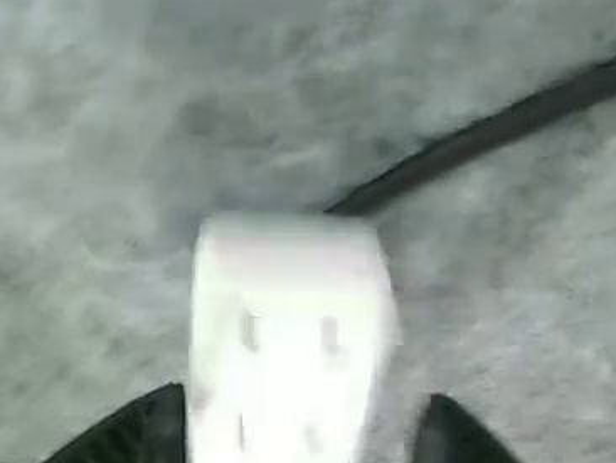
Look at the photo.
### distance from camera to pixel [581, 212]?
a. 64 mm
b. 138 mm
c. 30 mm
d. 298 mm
b

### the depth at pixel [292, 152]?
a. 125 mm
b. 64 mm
a

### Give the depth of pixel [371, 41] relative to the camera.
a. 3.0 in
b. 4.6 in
b

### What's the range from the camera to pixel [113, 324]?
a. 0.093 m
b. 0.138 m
b

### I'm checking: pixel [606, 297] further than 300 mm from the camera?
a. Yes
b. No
b

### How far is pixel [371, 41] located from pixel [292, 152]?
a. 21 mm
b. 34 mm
a

